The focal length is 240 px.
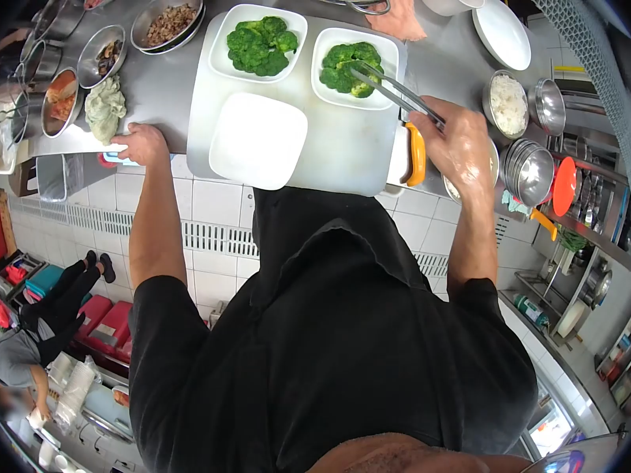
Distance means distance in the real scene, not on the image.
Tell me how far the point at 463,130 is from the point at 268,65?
12.23 inches

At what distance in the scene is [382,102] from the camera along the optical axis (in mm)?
384

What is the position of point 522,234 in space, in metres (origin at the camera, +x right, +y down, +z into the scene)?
(2.045, -0.014, 1.749)

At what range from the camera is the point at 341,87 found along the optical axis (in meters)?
0.355

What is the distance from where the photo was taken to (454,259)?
0.319 m

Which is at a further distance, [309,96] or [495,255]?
[309,96]

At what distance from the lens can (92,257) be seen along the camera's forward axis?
51.22 inches

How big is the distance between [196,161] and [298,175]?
7.77 inches

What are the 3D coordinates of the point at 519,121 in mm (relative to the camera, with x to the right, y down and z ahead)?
(481, -271, 368)

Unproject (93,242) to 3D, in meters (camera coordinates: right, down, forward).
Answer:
(-1.746, 0.051, 1.299)

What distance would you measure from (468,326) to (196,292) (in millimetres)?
1709

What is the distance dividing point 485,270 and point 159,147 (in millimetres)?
580

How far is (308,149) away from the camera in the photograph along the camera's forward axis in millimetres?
419

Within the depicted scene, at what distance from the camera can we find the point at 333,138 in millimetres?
413

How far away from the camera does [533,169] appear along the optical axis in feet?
1.369

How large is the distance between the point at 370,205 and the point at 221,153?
0.940 ft

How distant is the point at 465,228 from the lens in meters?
0.269

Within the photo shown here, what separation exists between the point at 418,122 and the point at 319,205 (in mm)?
237

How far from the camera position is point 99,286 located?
1.416m
